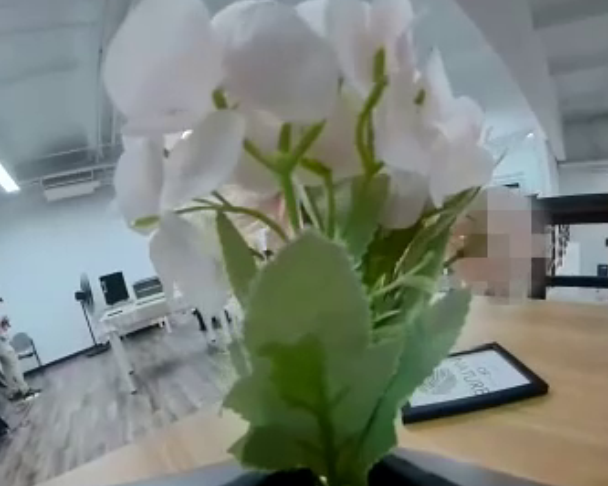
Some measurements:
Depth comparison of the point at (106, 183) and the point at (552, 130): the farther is the point at (106, 183).
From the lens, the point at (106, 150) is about 4.39 meters away.
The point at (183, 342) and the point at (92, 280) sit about 2.41 meters from each other.
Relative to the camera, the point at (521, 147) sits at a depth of 4.14 meters.
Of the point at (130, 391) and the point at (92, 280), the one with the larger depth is the point at (92, 280).
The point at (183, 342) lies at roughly 3.69 meters from the camera.
